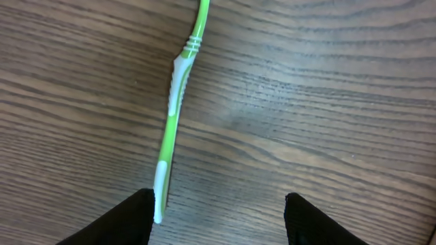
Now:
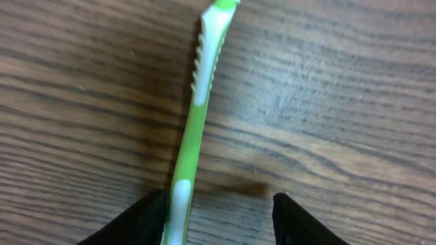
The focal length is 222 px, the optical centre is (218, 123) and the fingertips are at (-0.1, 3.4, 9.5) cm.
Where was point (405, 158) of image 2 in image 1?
[318, 150]
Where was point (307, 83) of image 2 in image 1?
[250, 100]
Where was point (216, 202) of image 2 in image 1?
[190, 176]
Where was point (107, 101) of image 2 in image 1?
[120, 112]
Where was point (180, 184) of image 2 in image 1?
[160, 163]
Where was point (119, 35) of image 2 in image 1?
[127, 71]
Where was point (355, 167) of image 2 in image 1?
[284, 155]
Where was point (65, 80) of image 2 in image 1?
[93, 99]
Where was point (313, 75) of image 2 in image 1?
[253, 95]
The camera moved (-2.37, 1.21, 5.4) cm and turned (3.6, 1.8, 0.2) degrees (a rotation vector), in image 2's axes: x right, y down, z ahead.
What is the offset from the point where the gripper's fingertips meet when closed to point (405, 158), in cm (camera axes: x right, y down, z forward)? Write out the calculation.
In image 1: (318, 150)
Lens distortion: small
Without the rotation = (318, 150) rotated by (-3.6, -1.8, -0.2) degrees = (311, 163)
Shift in x = 311 − 405 = -94 px
Pixels from centre = 311 − 218 = 93 px
Depth = (focal length × move right − pixels from centre × move ahead) / shift = (222 × (-2.37) − 93 × 5.4) / (-94) = (-526.14 − 502.2) / (-94) = -1028.34 / (-94) = 10.9 cm
Right of the camera = (x − centre x) × depth / focal length = (405 − 218) × 10.9 / 222 = 9.2 cm
Down from the camera = (y − centre y) × depth / focal length = (158 − 123) × 10.9 / 222 = 1.7 cm
From the fingertips = (right, down, depth) − fingertips = (9.2, 1.7, 10.9) − (-0.1, 3.4, 9.5) = (9.3, -1.7, 1.4) cm
Between the fingers? no
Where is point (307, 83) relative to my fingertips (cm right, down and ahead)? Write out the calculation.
In image 1: (250, 100)
Lens distortion: small
Without the rotation = (250, 100) rotated by (-3.6, -1.8, -0.2) degrees = (243, 114)
Shift in x = 243 − 307 = -64 px
Pixels from centre = 243 − 218 = 25 px
Depth = (focal length × move right − pixels from centre × move ahead) / shift = (222 × (-2.37) − 25 × 5.4) / (-64) = (-526.14 − 135) / (-64) = -661.14 / (-64) = 10.3 cm
Right of the camera = (x − centre x) × depth / focal length = (307 − 218) × 10.3 / 222 = 4.1 cm
Down from the camera = (y − centre y) × depth / focal length = (83 − 123) × 10.3 / 222 = -1.9 cm
From the fingertips = (right, down, depth) − fingertips = (4.1, -1.9, 10.3) − (-0.1, 3.4, 9.5) = (4.2, -5.3, 0.8) cm
Between the fingers? no
